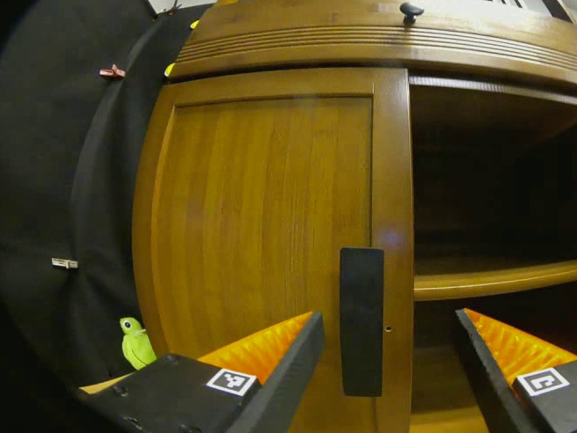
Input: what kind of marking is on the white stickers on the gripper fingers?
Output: They have black-and-white square patterns that look like fiducial markers.
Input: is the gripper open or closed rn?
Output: The gripper is open, with its two fingers apart.
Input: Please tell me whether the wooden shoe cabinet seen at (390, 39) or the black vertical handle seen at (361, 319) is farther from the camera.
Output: The wooden shoe cabinet.
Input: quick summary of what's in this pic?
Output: A gripper with orange finger pads faces a brown wooden cabinet with a closed door and open shelves on the right, next to black fabric with clips and a green bird figure on the left.
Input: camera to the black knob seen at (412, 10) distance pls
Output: 19.5 cm.
